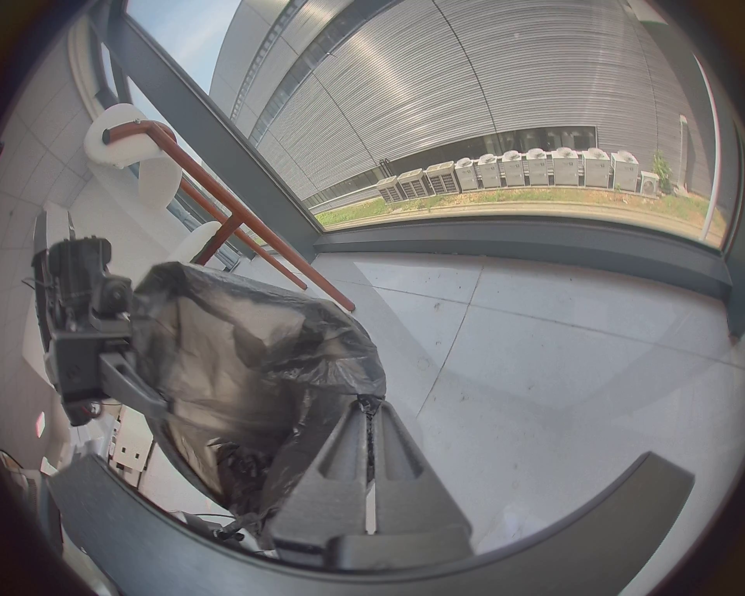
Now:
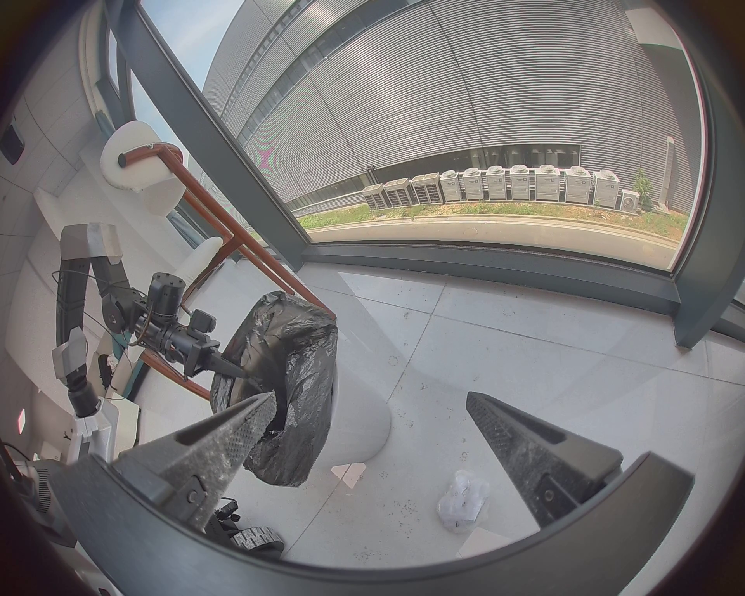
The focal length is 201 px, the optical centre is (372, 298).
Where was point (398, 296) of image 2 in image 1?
[426, 284]
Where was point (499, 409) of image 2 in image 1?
on the gripper
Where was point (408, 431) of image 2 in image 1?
[444, 454]
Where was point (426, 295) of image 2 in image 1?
[460, 282]
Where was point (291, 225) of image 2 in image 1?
[301, 214]
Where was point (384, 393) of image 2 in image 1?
[413, 405]
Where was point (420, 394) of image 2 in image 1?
[459, 407]
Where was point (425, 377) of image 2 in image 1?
[465, 385]
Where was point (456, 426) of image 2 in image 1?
[506, 448]
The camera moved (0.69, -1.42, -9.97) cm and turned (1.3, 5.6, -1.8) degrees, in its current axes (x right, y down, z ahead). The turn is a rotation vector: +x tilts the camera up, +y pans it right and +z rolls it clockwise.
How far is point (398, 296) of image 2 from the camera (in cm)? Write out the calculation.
In image 1: (426, 284)
Lens distortion: small
With the camera's turn undone = (426, 284) rotated by (-1.3, -5.6, 1.8) degrees = (406, 290)
Shift in x = 406 - 398 = 8 px, too small to triangulate
Estimated depth ≈ 61.6 cm
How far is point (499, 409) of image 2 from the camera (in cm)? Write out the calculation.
In image 1: it moves with the camera, so can't triangulate
Estimated depth ≈ 6.8 cm
